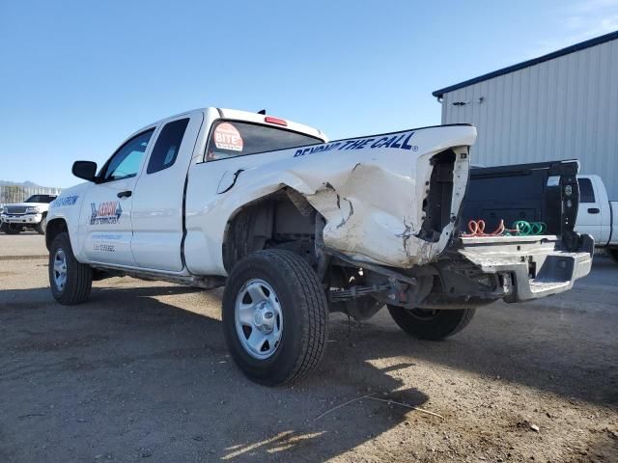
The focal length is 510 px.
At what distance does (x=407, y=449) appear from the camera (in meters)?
2.63

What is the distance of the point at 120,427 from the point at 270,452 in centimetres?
89

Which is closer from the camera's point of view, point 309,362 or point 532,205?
point 309,362

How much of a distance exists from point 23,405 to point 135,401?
2.18 feet

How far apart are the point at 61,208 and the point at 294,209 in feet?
12.6

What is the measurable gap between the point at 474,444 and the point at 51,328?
4.21m

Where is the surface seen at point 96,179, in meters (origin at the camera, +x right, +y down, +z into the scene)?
(-2.48, -0.60, 5.95)

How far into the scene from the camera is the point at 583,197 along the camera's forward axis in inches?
444

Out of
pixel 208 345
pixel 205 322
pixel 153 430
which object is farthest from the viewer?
pixel 205 322

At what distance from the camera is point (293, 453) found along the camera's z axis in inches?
101

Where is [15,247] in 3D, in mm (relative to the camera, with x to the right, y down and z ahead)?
(-8710, 474, 15180)

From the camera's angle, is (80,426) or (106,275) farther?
(106,275)

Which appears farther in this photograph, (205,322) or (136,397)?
(205,322)

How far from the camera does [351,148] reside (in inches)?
123

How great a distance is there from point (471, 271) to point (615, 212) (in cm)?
1004

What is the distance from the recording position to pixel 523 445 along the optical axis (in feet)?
8.89

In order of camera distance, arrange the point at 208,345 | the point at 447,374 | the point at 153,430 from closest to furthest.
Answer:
the point at 153,430 → the point at 447,374 → the point at 208,345

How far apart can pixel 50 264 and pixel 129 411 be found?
4.32 metres

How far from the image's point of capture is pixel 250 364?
3.51m

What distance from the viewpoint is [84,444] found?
2.65m

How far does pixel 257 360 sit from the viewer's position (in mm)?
3469

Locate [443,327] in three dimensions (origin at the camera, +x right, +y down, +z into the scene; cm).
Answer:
(122, 87, 462)

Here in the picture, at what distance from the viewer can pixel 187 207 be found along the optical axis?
171 inches
